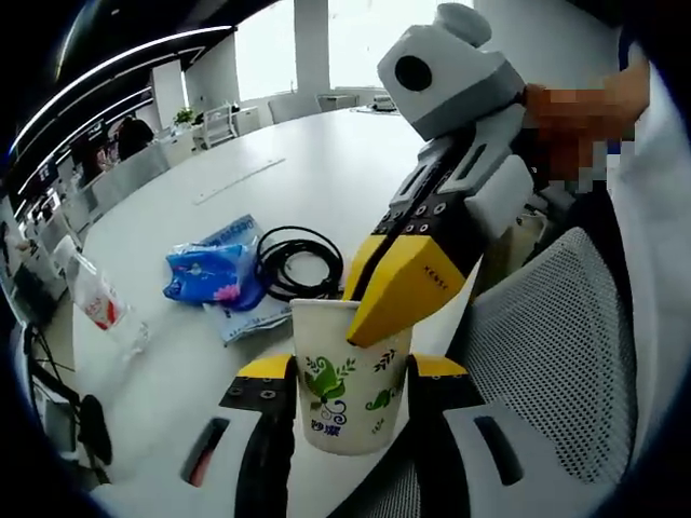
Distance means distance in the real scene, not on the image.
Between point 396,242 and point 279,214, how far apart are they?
33.9 cm

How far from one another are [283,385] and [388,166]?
1.831 ft

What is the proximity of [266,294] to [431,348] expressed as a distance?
0.192 metres

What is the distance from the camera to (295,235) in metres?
0.340

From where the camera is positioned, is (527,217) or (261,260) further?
(527,217)

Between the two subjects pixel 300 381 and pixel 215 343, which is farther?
pixel 215 343

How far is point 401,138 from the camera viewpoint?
2.531 ft

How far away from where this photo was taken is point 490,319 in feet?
0.656

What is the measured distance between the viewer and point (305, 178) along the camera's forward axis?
1.622 ft

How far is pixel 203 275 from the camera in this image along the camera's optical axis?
9.70 inches

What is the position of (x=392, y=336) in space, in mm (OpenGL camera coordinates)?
(17, -34, -93)

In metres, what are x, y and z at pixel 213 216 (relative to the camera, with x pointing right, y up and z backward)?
(-0.281, 0.082, -0.394)

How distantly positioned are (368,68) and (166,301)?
2.903 m

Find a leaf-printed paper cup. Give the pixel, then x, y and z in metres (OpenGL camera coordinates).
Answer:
(348,383), at (-0.002, -0.054, -0.086)

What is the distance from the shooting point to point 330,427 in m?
0.084

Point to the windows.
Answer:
(354, 45)

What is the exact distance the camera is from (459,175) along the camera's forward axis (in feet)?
0.274

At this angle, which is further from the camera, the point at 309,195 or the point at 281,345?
the point at 309,195

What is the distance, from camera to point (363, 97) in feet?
7.337
